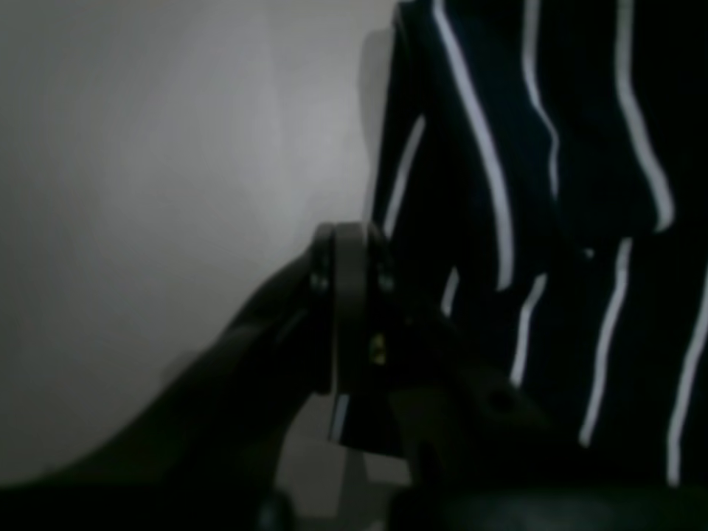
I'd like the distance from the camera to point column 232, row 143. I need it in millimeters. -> 156 mm.
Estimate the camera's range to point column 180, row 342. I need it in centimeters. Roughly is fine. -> 16 cm.
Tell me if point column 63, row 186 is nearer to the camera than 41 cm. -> Yes.
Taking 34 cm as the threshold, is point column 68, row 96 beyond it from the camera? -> No.
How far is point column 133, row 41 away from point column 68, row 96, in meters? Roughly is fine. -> 0.04 m.
